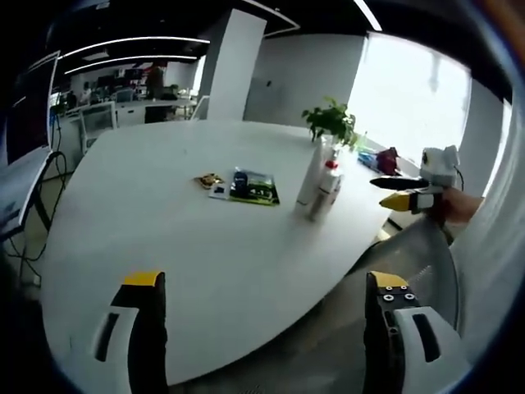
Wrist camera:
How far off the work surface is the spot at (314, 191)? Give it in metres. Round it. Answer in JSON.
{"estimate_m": 0.07}
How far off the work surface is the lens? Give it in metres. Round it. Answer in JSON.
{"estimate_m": 0.23}
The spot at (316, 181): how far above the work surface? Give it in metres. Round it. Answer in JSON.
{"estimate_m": 0.09}
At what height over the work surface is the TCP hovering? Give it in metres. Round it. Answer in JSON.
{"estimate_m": 0.12}
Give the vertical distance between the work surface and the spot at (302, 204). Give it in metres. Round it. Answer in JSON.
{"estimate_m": 0.03}
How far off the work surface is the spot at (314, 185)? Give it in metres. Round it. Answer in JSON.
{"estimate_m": 0.08}
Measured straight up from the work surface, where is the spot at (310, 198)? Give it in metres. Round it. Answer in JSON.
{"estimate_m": 0.05}
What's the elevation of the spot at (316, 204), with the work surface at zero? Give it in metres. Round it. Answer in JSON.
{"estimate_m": 0.05}
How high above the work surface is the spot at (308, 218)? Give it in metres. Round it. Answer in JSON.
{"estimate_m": 0.00}
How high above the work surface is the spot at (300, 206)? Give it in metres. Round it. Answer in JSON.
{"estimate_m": 0.03}
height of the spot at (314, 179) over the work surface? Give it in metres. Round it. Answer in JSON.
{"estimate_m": 0.10}
